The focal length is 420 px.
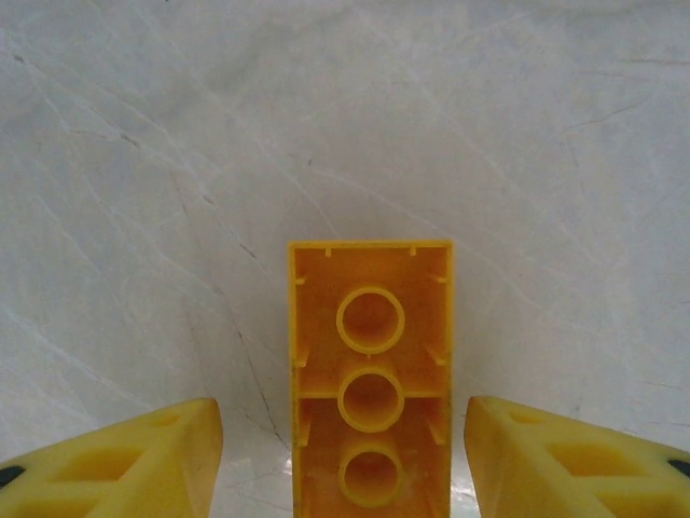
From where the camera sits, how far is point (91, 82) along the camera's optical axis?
101 millimetres

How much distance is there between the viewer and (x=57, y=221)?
103mm

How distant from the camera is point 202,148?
0.102 metres

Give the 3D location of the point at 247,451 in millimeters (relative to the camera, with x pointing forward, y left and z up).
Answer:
(107, 23, -49)

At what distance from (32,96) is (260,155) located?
0.186 feet

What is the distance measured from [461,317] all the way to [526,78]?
0.059m

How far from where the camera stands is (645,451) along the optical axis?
65 mm

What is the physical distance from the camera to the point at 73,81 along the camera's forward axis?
10.1cm

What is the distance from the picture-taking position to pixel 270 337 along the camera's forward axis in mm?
105

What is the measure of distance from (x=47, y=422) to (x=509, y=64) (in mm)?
145

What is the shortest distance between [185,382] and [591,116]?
4.67 inches

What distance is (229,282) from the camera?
0.104 metres

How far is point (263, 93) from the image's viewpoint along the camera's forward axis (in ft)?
0.330

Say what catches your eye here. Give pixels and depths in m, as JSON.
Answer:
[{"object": "yellow-orange lego", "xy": [369, 378], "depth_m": 0.091}]

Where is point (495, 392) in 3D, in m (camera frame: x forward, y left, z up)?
(0.106, -0.039, -0.033)
